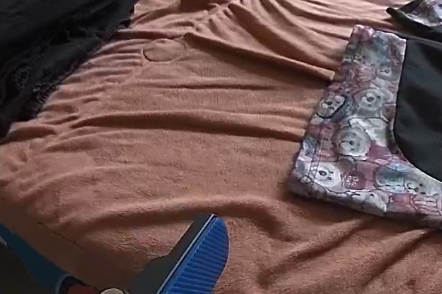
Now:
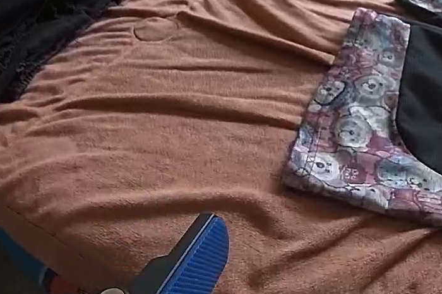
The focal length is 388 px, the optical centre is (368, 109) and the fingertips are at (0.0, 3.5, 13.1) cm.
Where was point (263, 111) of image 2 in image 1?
[269, 125]
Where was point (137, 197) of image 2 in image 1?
[153, 206]
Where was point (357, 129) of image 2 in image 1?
[356, 139]
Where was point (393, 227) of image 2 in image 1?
[391, 228]
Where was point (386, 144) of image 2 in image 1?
[385, 152]
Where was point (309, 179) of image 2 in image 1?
[313, 186]
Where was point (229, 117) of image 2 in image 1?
[237, 131]
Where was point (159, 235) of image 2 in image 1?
[174, 239]
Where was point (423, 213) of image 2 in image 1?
[419, 215]
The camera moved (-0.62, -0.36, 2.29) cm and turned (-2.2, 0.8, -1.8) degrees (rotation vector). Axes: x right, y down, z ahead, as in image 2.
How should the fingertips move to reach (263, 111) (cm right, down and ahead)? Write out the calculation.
Match in image 1: (269, 125)
Lens distortion: small
With the camera's turn undone = (269, 125) rotated by (2.2, -0.8, 1.8) degrees = (263, 107)
Parallax in y = 107 - 111 = -4 px, too small to triangulate
Estimated depth ≈ 33.4 cm
Right of the camera ≈ -9.2 cm
Down from the camera ≈ 0.2 cm
From the fingertips = (right, down, depth) - fingertips = (-9.2, 0.2, 33.4) - (0.0, 3.5, 13.1) = (-9.2, -3.3, 20.3) cm
Between the fingers? no
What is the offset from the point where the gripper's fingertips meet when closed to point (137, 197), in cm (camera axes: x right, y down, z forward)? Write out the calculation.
Match in image 1: (153, 206)
Lens distortion: large, but it mostly cancels out here
With the camera's turn undone = (153, 206) rotated by (2.2, -0.8, 1.8) degrees = (145, 184)
Parallax in y = 184 - 197 = -13 px
Pixels from centre = 184 - 109 = 75 px
Depth = (focal length · move down - pixels from centre · move ahead) / parallax = (388 · (-0.36) - 75 · 2.29) / (-13) = (-139.68 - 171.75) / (-13) = -311.43 / (-13) = 24.0 cm
Right of the camera ≈ -16.7 cm
Down from the camera ≈ 6.4 cm
From the fingertips = (right, down, depth) - fingertips = (-16.7, 6.4, 24.0) - (0.0, 3.5, 13.1) = (-16.7, 2.9, 10.9) cm
Between the fingers? no
